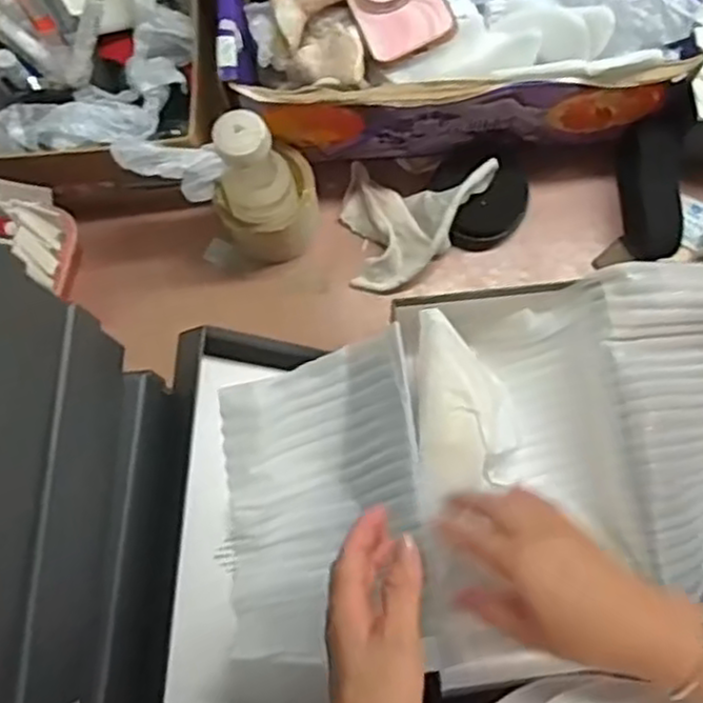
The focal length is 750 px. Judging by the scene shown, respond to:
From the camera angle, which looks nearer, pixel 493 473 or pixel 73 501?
pixel 73 501

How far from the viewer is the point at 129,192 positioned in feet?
2.323

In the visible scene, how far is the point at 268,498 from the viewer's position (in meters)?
0.588

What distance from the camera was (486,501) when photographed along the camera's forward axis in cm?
51.5

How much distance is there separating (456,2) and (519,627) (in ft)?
1.597

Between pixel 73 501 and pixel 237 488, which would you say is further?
pixel 237 488

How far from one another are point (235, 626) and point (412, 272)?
1.083ft

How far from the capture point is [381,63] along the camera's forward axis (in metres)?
0.602

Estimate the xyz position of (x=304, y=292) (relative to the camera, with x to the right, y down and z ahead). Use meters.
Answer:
(-0.043, -0.058, 0.715)

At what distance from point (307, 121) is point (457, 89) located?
14.6cm

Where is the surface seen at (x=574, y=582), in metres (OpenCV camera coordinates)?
(0.131, 0.134, 0.444)

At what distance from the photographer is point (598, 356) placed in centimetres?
60.6

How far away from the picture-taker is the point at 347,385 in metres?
0.629

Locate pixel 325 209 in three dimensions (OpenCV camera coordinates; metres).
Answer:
(-0.023, -0.137, 0.719)

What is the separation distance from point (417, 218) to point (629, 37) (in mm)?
239

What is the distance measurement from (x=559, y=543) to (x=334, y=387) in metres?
0.231

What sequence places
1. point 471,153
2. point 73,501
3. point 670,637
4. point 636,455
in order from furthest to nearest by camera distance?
1. point 471,153
2. point 636,455
3. point 73,501
4. point 670,637

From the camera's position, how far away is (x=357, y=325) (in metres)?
0.709

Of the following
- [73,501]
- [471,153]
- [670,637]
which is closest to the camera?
[670,637]

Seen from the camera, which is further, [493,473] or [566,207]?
[566,207]

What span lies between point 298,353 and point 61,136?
0.267m

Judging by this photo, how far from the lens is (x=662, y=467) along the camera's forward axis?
571 mm

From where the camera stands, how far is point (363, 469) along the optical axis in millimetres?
620
